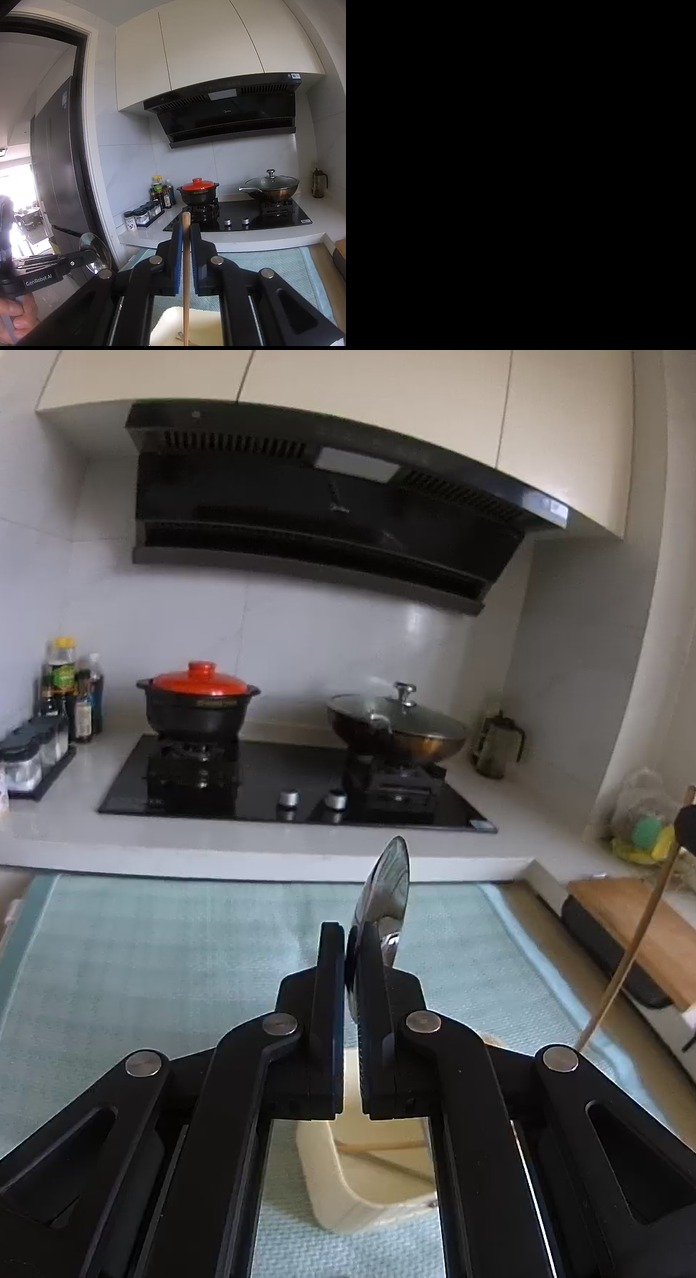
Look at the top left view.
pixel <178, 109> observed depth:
0.976 m.
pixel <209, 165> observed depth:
1.172 m.
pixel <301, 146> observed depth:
0.874 m.
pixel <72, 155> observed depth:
0.825 m.
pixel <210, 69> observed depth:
0.706 m.
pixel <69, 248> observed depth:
1.108 m.
